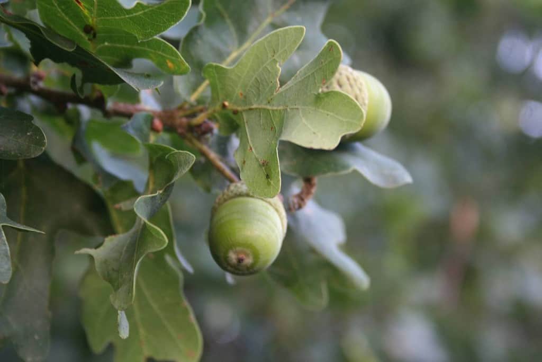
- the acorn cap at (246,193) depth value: 0.208m
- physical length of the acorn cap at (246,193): 0.014m
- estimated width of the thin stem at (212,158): 0.002m
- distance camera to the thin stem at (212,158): 0.223m
